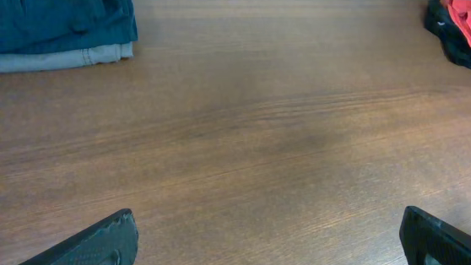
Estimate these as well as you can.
Query: what move, relative to the hand itself, reaches the cloth at column 66, row 12
Answer in centimetres. Just the number. Count right and up and forward as positive.
Result: [-28.7, +4.8, +34.1]
